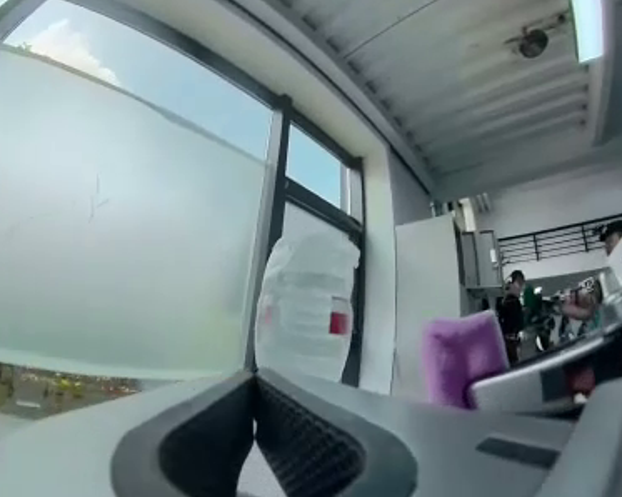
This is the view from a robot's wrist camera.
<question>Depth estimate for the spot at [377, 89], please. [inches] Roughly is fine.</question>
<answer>That's 73 in.</answer>
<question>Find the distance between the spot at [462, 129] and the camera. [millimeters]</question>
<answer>Roughly 2185 mm.</answer>
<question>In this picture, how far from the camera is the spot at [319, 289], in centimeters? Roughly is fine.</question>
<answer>Approximately 64 cm.</answer>
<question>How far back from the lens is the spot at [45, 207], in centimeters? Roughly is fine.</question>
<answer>Approximately 59 cm.</answer>
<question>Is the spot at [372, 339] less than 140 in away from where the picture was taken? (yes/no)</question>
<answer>yes</answer>
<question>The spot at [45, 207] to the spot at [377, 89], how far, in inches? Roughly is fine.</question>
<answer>Estimated: 90 in.</answer>
